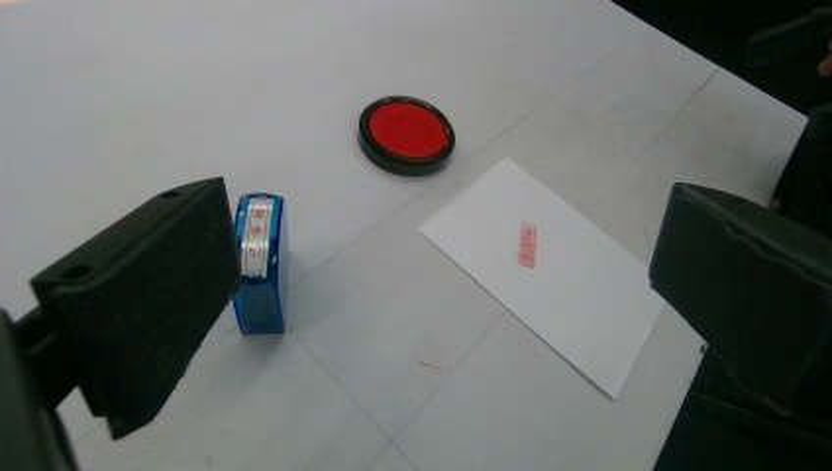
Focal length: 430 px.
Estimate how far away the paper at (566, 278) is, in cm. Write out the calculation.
Actual size ≈ 14.7 cm
Opposite edges: (465, 192), (643, 344)
Size in pixels = √((643 − 465)² + (344 − 192)²) = 234 px
Distance = focal length × actual size / size in pixels = 430 × 14.7 / 234 = 27.0 cm
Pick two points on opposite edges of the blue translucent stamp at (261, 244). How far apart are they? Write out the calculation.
Actual size ≈ 6.8 cm
Opposite edges: (259, 333), (263, 193)
Size in pixels = √((263 − 259)² + (333 − 193)²) = 140 px
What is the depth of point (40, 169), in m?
0.233
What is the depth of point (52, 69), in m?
0.272
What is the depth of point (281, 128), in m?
0.290
